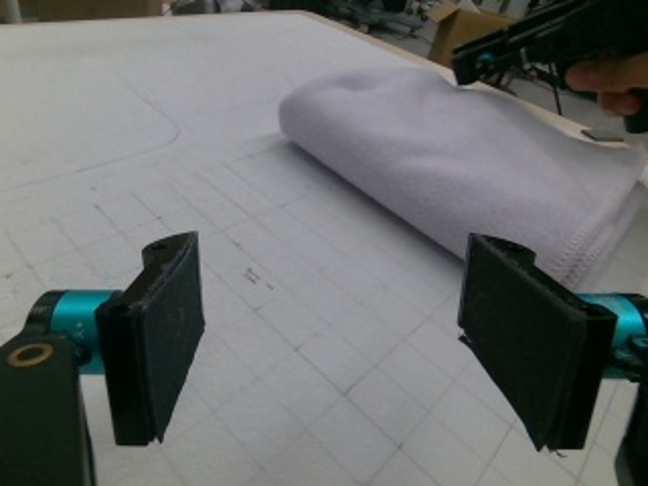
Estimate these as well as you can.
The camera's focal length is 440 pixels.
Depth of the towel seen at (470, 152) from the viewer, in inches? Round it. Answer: 10in
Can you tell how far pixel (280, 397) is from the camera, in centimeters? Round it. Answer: 15cm
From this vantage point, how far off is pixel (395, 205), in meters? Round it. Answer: 0.24m
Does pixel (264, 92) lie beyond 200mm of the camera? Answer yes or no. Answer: yes
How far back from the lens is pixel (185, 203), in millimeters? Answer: 221mm
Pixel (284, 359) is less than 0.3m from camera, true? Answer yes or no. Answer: yes
